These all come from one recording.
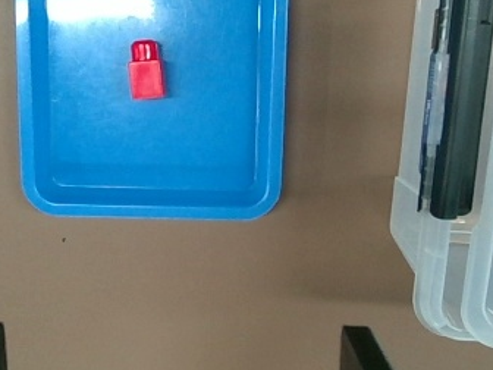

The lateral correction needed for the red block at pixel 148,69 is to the left.
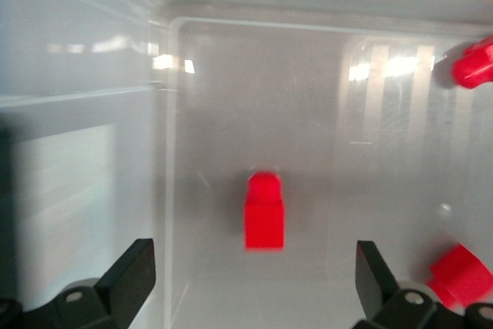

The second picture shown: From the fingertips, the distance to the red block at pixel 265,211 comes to 0.100 m.
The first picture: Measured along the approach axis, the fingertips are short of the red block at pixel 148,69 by 0.405 m.
